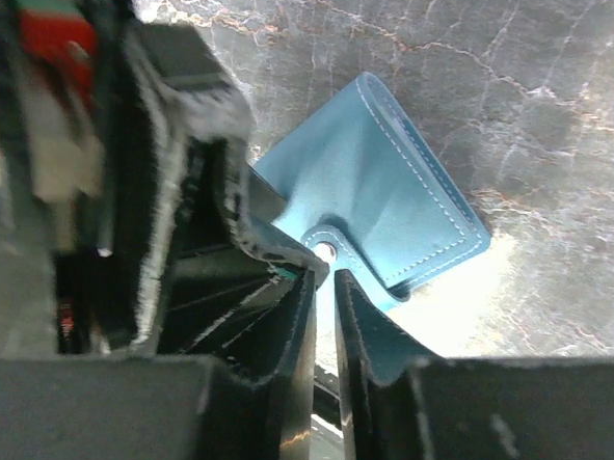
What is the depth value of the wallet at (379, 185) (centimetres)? 16.0cm, roughly.
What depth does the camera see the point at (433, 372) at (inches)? Its depth is about 1.4in.
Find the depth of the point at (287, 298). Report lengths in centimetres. Estimated at 11.4cm.
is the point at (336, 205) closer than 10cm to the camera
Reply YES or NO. NO
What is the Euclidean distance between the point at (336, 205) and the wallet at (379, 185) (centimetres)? 2.0cm or so.
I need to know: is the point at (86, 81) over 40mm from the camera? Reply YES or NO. YES
